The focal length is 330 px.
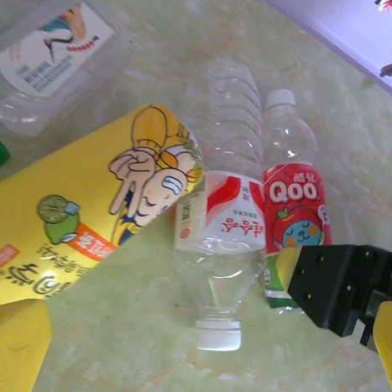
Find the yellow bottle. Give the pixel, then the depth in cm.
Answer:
(66,237), 16.2 cm

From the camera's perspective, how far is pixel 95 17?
0.697 ft

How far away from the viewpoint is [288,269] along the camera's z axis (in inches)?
9.54

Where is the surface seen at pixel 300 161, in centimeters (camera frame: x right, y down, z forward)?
(9.3, -3.0, 28.6)

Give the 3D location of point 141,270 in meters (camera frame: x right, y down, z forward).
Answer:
(-0.040, 0.056, 0.246)

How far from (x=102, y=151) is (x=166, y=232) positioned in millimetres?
102

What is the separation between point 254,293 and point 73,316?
15.6 centimetres

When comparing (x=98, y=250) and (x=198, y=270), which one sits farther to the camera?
(x=198, y=270)

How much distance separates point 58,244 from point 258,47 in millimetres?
344

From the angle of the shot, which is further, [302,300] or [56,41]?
[302,300]

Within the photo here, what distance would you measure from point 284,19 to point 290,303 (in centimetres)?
38.2

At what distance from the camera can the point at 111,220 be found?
175mm

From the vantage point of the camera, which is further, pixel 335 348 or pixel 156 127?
pixel 335 348

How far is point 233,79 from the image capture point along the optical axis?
0.915 ft

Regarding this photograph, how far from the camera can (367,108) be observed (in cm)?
50.5

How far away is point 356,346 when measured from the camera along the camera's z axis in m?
0.35

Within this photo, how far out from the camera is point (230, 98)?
0.27 metres

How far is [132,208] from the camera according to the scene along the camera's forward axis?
0.18 metres
